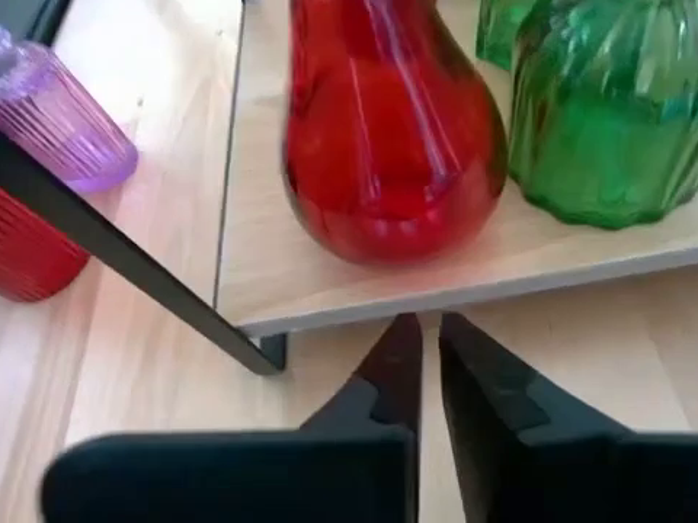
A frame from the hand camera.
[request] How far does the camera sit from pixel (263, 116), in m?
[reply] 0.210 metres
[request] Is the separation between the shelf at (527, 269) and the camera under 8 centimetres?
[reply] No
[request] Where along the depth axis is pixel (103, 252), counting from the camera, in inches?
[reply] 4.3 inches
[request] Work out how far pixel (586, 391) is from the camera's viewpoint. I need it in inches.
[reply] 6.4 inches
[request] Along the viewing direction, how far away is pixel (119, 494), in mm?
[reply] 37 millimetres
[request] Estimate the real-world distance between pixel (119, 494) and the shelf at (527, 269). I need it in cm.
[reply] 13.5 centimetres
